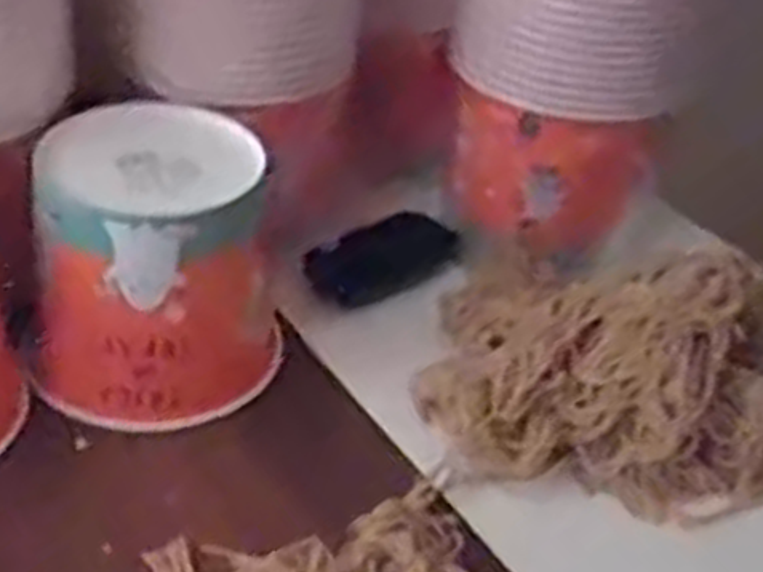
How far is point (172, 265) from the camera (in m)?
0.65
